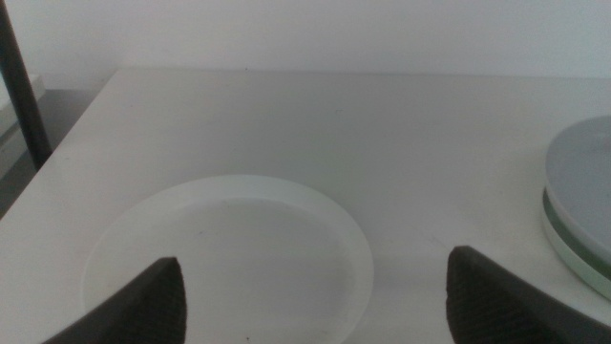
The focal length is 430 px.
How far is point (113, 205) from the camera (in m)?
0.375
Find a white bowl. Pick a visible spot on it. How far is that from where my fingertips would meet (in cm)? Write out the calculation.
Where the fingertips would meet: at (319, 284), depth ≈ 11.9 cm
White bowl: at (229, 253), depth ≈ 33.0 cm
Forward = object depth - fingertip depth = 33.0 - 11.9 = 21.1 cm
Right of the fingertips ≈ -6.2 cm
Down from the fingertips ≈ 3.1 cm
Total distance = √(forward² + right² + down²) = √(21.1² + (-6.2)² + 3.1²) = 22.2 cm
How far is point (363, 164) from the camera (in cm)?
44.4
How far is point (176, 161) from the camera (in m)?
0.436
